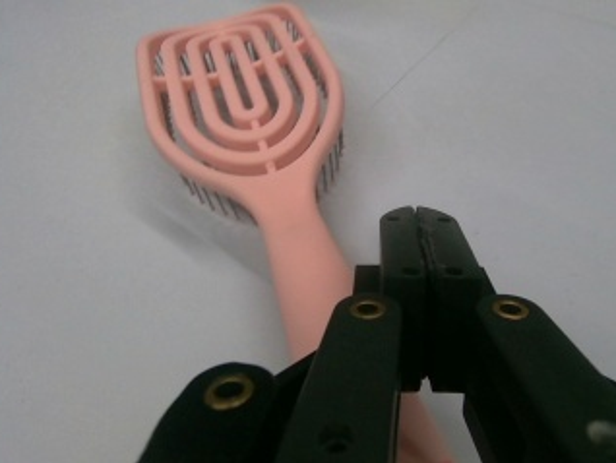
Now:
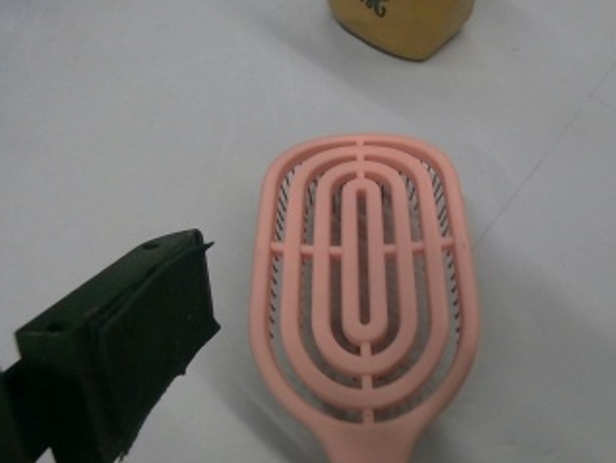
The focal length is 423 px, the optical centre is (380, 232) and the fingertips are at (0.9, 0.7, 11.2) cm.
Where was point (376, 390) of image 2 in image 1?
[272, 147]
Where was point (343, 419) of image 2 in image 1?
[250, 174]
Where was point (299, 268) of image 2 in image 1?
[184, 92]
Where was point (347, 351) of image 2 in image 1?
[241, 129]
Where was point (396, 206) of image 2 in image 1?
[256, 42]
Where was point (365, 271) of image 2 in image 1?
[241, 81]
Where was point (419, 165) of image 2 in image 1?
[273, 17]
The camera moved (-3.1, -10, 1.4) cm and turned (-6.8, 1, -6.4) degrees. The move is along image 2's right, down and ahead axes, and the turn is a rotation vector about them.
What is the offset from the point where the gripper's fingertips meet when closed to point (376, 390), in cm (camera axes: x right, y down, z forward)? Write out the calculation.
In image 1: (272, 147)
Lens distortion: small
Corrected for the turn = (272, 147) rotated by (6.8, -1, 6.4) degrees = (274, 80)
Disparity in y = 80 - 390 = -310 px
Pixels from centre = 80 - 232 = -152 px
Depth = (focal length · move down - pixels from centre · move ahead) / disparity = (423 · (-10) - (-152) · 1.4) / (-310) = (-4230 - (-212.8)) / (-310) = -4017.2 / (-310) = 13.0 cm
Right of the camera = (x - centre x) · depth / focal length = (376 - 380) · 13.0 / 423 = -0.1 cm
Down from the camera = (y - centre y) · depth / focal length = (390 - 232) · 13.0 / 423 = 4.9 cm
From the fingertips = (right, down, depth) - fingertips = (-0.1, 4.9, 13.0) - (0.9, 0.7, 11.2) = (-1.0, 4.2, 1.8) cm
Would the fingertips close on that exact spot? no
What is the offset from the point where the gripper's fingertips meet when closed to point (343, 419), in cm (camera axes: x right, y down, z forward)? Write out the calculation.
In image 1: (250, 174)
Lens distortion: small
Corrected for the turn = (250, 174) rotated by (6.8, -1, 6.4) degrees = (249, 106)
Disparity in y = 106 - 419 = -313 px
Pixels from centre = 106 - 232 = -126 px
Depth = (focal length · move down - pixels from centre · move ahead) / disparity = (423 · (-10) - (-126) · 1.4) / (-313) = (-4230 - (-176.4)) / (-313) = -4053.6 / (-313) = 13.0 cm
Right of the camera = (x - centre x) · depth / focal length = (343 - 380) · 13.0 / 423 = -1.1 cm
Down from the camera = (y - centre y) · depth / focal length = (419 - 232) · 13.0 / 423 = 5.7 cm
From the fingertips = (right, down, depth) - fingertips = (-1.1, 5.7, 13.0) - (0.9, 0.7, 11.2) = (-2.0, 5.0, 1.8) cm
Would the fingertips close on that exact spot? no
